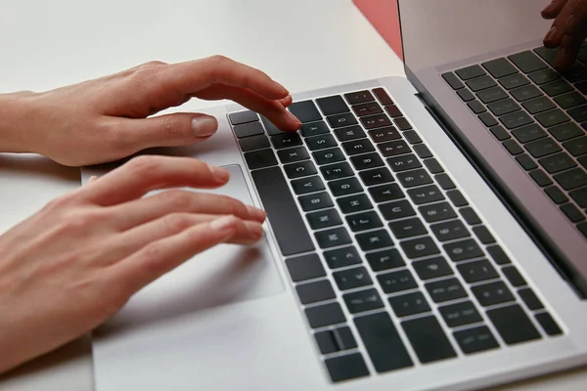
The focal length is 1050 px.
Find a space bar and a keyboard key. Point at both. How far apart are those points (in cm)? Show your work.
Space bar: pixel (282, 211), depth ≈ 56.6 cm
Keyboard key: pixel (383, 342), depth ≈ 48.7 cm
Difference in the image plane ≈ 7.6 cm
Depth difference = 56.6 − 48.7 = 7.9 cm
Straight-line distance = √(difference in the image plane² + depth difference²) = √(7.6² + 7.9²) = 11.0 cm
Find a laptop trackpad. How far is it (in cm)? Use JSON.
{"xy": [206, 277], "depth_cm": 52.6}
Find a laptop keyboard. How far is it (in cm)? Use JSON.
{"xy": [382, 240], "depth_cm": 54.1}
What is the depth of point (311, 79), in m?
0.720
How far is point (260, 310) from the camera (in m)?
0.506
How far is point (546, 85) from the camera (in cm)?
56.4
